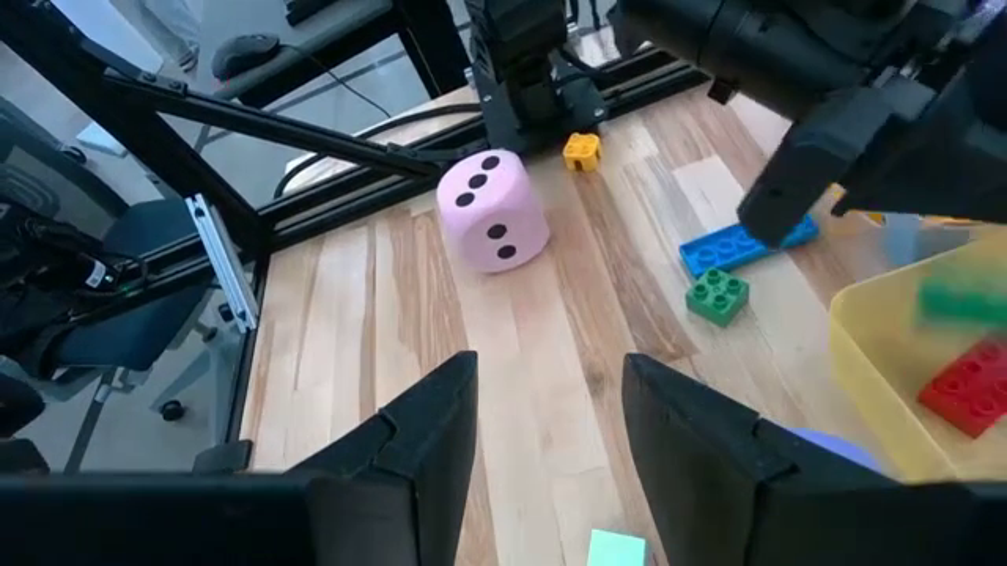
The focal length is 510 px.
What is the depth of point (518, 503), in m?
0.348
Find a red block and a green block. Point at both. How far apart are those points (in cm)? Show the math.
Red block: pixel (973, 379), depth ≈ 28.4 cm
Green block: pixel (716, 296), depth ≈ 36.5 cm
Difference in the image plane ≈ 11.9 cm
Depth difference = 36.5 − 28.4 = 8.1 cm
Straight-line distance = √(difference in the image plane² + depth difference²) = √(11.9² + 8.1²) = 14.4 cm
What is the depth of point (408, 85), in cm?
209.3
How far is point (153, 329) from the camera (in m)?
1.186
